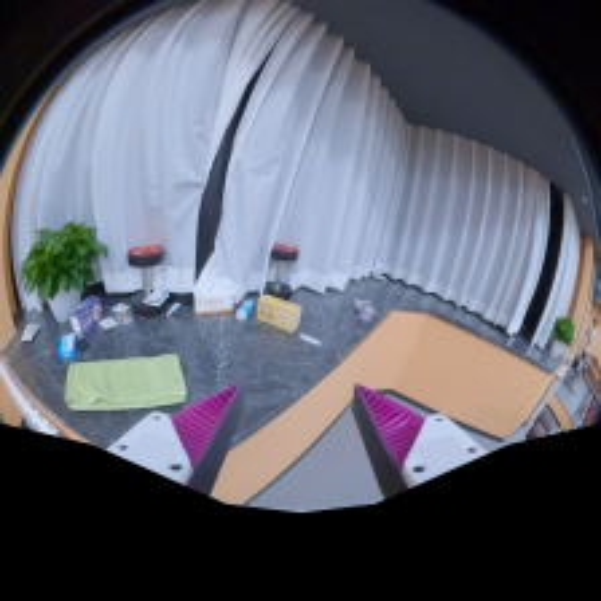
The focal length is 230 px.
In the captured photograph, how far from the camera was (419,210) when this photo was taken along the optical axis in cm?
178.8

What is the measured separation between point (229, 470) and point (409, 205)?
223.8cm

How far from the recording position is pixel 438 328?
1.580 meters

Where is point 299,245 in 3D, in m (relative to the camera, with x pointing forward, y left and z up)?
(1.193, 0.008, 0.279)

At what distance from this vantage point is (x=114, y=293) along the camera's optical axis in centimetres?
87.9

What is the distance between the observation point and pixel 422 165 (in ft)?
5.362

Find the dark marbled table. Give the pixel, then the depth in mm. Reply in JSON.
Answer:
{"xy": [269, 355], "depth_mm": 784}

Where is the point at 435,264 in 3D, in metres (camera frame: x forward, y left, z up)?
(1.826, -1.202, 0.314)

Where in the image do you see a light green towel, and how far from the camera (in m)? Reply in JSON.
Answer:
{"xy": [127, 382], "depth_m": 0.472}

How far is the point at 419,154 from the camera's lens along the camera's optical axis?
1.608 meters

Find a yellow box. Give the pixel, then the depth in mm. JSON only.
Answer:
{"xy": [280, 312], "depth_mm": 936}

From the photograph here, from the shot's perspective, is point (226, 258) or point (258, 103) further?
point (226, 258)

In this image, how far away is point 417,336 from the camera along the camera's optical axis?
1.699m

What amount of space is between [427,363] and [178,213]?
1974 mm

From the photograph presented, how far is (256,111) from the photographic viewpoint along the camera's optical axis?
67.0 cm

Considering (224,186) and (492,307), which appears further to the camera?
(492,307)

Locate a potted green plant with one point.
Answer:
(60,261)

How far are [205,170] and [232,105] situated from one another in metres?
0.283

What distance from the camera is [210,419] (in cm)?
10.5

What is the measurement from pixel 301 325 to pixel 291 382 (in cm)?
35.7

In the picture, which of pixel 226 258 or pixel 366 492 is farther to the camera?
pixel 366 492
